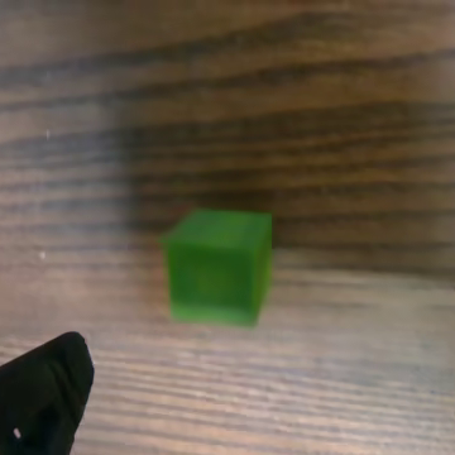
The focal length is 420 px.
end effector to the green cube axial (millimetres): 21
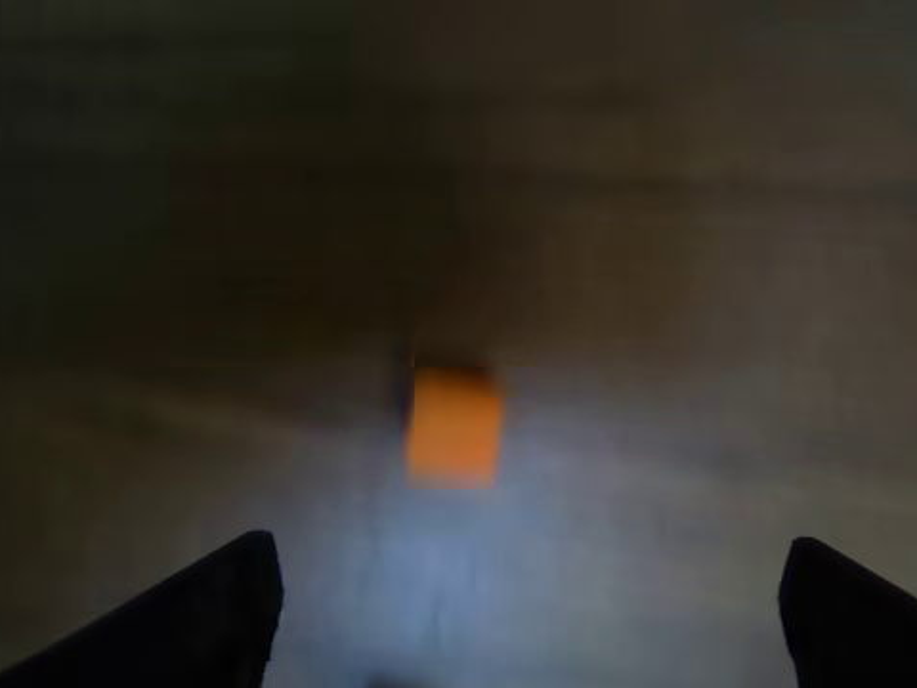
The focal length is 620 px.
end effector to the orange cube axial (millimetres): 77
